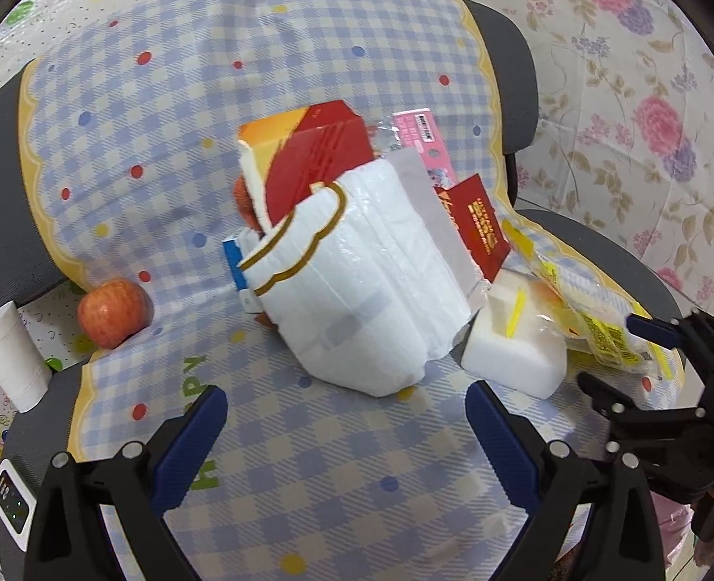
**Question:** Measured from the camera, is the spot at x=324, y=520 farther than the apple at pixel x=113, y=311? Yes or no?
**Answer:** No

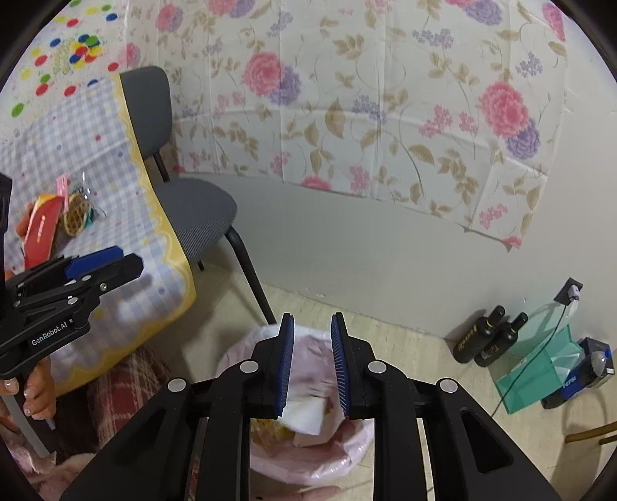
**Question:** Measured from the camera, is the crinkly pink bin bag at pixel x=309, y=459 farther than the spot at x=126, y=335? Yes or no?
**Answer:** Yes

